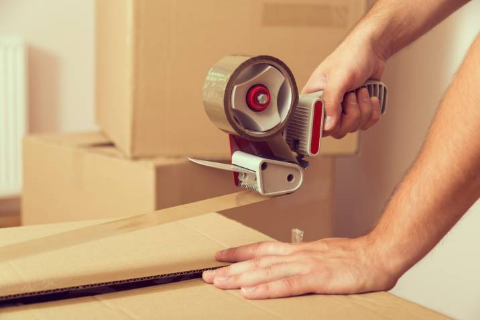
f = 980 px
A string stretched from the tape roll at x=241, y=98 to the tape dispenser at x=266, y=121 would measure 4 cm.
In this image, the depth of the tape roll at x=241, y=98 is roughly 103 cm.
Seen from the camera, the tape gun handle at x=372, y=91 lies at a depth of 122 cm.
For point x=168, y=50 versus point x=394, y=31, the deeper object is point x=168, y=50.
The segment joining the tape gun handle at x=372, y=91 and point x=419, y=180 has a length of 21 cm.
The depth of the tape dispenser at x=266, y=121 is 104 cm.
